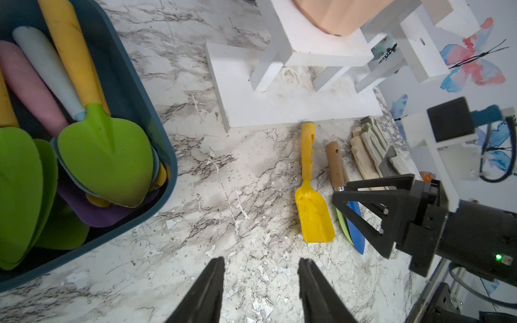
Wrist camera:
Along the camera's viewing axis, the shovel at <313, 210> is 28.7 cm out.
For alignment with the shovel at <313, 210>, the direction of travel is right.
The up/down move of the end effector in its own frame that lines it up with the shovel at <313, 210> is 10.2 cm down.
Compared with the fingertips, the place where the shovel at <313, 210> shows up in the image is higher.
